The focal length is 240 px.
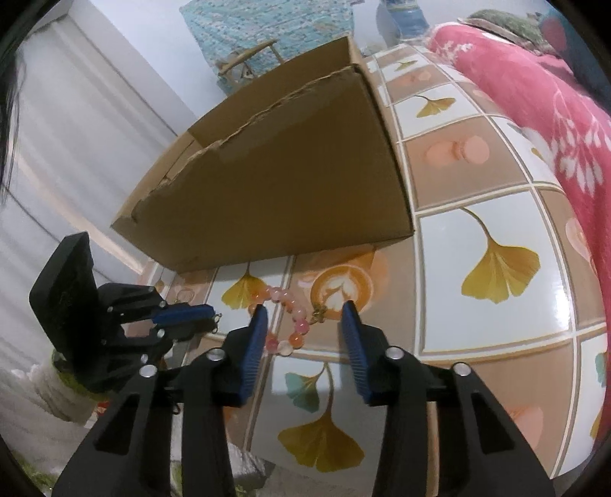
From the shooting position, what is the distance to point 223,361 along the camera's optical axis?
0.074 metres

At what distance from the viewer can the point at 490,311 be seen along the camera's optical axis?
9.0cm

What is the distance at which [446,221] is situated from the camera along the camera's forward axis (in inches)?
5.20

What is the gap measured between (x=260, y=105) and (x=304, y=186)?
0.782 ft

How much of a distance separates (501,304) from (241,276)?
7.89 inches

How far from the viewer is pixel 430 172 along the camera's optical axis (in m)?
0.158

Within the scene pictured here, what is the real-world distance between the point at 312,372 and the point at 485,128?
9.29 inches

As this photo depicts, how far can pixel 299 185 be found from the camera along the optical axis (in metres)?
0.123

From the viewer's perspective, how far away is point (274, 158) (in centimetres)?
10.9

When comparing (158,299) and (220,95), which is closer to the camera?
(158,299)

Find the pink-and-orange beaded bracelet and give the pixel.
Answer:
(286, 321)

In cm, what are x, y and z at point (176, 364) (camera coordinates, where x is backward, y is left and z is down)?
(-18.8, 12.3, 10.8)

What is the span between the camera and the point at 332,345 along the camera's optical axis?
13.2cm

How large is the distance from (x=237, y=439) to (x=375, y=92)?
0.693 feet

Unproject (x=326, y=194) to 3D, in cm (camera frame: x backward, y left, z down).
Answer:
(-12.7, -1.3, -3.2)

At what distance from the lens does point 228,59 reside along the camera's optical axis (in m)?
1.222

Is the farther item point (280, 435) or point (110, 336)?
point (110, 336)

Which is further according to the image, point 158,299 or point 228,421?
point 158,299
